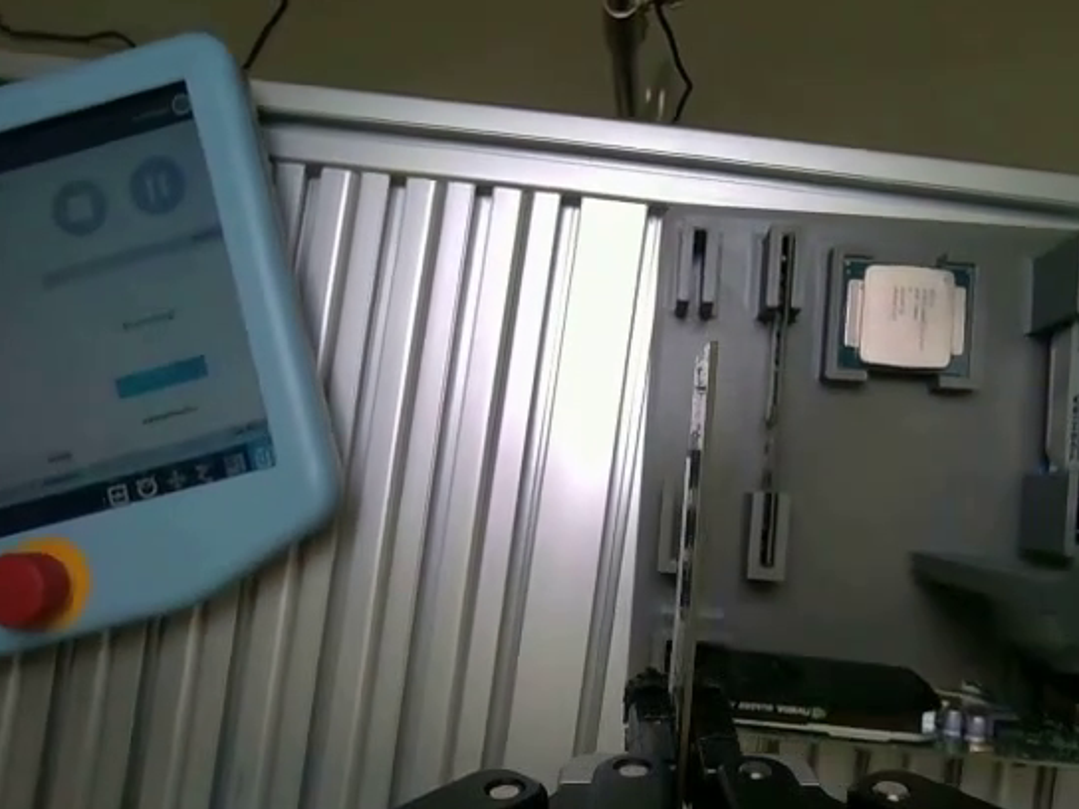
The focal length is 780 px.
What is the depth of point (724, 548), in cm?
33.0
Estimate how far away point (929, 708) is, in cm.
25.8
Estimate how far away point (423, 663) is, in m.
0.343
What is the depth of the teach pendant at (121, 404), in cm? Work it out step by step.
Real span ~ 22.6 cm
Opposite edges: (44, 76), (170, 609)
Span in the image = sqrt((170 - 44)**2 + (609 - 76)**2) = 548 px
Distance = focal length * real span / span in the image = 780 * 22.6 / 548 = 32.2 cm
